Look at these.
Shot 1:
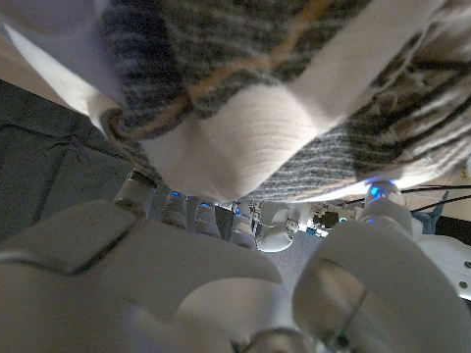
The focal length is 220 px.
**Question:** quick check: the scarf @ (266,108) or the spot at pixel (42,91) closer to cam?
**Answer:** scarf @ (266,108)

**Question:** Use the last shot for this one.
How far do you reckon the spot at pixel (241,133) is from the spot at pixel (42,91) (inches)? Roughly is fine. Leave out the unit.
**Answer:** 22

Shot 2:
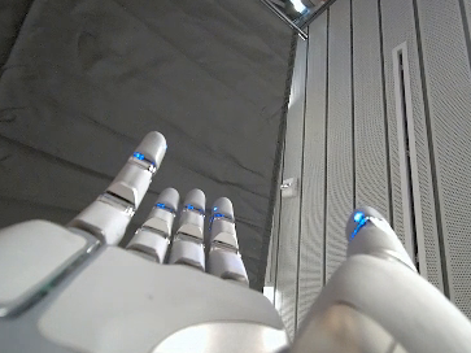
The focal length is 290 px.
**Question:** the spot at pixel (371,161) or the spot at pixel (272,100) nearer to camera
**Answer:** spot at pixel (272,100)

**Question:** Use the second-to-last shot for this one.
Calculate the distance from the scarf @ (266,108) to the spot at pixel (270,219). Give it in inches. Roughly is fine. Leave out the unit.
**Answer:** 18

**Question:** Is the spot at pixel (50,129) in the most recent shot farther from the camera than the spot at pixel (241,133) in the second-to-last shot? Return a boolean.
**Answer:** true

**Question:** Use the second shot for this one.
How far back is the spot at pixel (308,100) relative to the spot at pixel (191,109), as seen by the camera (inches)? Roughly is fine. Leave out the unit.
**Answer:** 47

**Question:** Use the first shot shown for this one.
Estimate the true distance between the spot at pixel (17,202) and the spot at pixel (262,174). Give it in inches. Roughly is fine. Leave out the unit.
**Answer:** 29

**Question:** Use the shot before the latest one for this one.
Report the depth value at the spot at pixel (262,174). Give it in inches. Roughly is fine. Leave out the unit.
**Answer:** 4

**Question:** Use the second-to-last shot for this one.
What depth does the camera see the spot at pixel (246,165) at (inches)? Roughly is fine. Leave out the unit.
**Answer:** 4

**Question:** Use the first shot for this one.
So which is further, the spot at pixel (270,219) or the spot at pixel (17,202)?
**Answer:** spot at pixel (17,202)

